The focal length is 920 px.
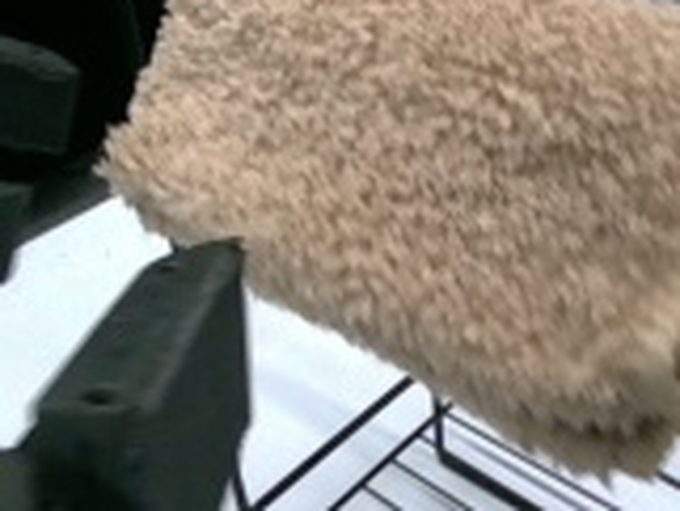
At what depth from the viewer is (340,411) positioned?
0.459 m

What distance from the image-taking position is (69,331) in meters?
0.533

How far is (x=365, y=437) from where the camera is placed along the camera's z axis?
44.3cm

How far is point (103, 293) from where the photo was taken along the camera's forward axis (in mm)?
558

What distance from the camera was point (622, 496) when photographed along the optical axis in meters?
0.398

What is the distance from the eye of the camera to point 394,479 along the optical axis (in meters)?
0.421
